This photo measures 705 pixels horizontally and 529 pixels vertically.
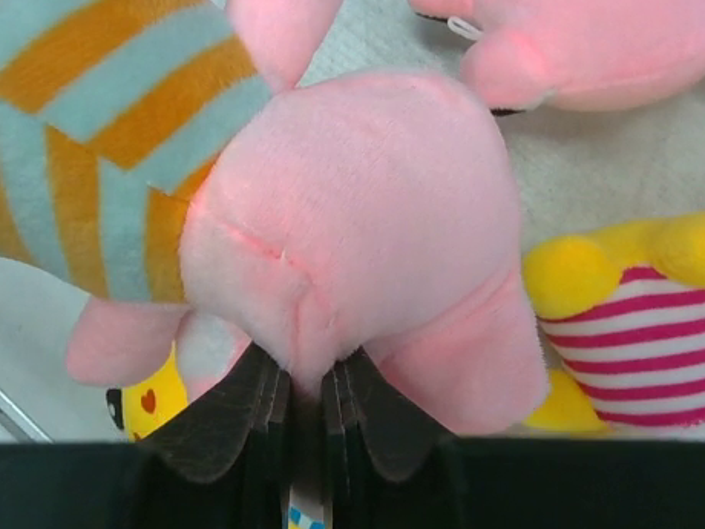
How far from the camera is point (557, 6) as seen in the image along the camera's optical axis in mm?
235

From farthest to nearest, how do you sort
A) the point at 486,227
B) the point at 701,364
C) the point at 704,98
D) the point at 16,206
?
the point at 704,98 → the point at 701,364 → the point at 486,227 → the point at 16,206

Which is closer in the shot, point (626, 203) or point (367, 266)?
point (367, 266)

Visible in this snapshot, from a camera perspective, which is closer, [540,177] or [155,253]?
[155,253]

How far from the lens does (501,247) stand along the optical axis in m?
0.136

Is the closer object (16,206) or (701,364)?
(16,206)

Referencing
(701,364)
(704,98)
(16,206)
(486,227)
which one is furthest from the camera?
(704,98)

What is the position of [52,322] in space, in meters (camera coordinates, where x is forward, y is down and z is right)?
(0.361, 0.036, -0.186)

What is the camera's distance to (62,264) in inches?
4.80

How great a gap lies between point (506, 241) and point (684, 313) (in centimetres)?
15.0

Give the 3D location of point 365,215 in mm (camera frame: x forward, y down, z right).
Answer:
(121, -10, 2)

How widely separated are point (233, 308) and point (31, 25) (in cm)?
6.3

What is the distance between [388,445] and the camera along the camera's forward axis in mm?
78

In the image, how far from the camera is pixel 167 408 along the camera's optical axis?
26.5 cm

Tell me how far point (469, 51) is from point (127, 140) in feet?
0.598

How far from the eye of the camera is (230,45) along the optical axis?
0.402ft

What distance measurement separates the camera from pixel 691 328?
24.8 cm

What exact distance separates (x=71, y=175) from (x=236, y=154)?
0.101 feet

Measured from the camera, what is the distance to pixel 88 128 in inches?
4.11

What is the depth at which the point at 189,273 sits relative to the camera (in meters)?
0.122

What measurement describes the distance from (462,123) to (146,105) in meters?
0.067

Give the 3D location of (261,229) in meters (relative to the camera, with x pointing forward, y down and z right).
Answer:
(0.114, -0.007, -0.017)

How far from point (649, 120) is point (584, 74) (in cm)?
9.0
